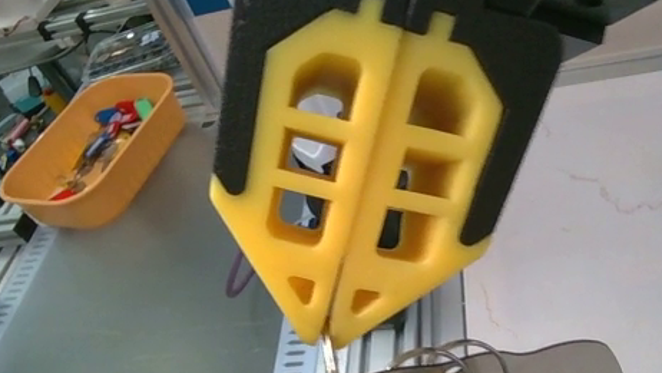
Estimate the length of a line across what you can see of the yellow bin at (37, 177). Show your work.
Actual span ≈ 24.9 cm
Edges: (40, 220), (168, 77)
Apparent span = √((168 - 40)² + (220 - 77)²) = 192 px
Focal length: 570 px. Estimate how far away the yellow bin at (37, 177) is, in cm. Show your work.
Depth = focal length × actual span / apparent span = 570 × 24.9 / 192 = 73.9 cm
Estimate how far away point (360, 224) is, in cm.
9.9
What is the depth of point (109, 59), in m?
0.931
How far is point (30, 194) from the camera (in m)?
0.722
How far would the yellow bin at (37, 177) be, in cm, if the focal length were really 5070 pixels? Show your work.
Depth = focal length × actual span / apparent span = 5070 × 24.9 / 192 = 657.5 cm
